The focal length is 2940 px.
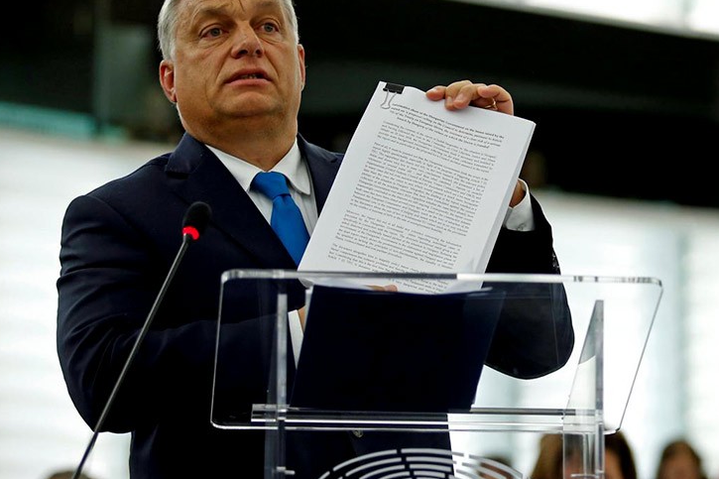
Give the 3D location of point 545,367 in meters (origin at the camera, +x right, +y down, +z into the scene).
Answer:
(0.26, 0.18, 4.06)

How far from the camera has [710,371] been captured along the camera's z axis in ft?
58.2

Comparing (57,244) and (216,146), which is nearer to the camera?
(216,146)

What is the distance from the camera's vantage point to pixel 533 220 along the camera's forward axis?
478 centimetres

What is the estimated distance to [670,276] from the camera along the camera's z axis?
18.1 meters

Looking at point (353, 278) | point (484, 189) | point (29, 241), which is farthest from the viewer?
point (29, 241)

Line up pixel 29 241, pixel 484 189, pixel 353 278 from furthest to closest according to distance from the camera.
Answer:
pixel 29 241, pixel 484 189, pixel 353 278

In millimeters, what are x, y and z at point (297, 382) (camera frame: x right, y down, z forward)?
(-82, 187, 3849)

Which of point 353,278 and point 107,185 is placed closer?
point 353,278

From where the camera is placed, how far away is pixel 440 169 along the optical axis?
15.0 feet

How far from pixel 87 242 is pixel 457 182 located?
611mm

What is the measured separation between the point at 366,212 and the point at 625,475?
5.07 metres

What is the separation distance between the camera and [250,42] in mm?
5016

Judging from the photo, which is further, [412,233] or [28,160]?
[28,160]

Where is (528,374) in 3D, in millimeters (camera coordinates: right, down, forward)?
(236, 188, 4104)

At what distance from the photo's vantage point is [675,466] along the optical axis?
13.5 m

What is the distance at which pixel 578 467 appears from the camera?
12.8ft

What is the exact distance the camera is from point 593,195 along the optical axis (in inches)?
689

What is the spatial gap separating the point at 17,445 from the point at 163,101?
2122 millimetres

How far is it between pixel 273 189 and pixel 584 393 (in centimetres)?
111

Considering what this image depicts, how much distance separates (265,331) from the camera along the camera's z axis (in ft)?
12.8

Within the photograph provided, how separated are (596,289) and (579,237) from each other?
45.1 feet

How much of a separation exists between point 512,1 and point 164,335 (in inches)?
514
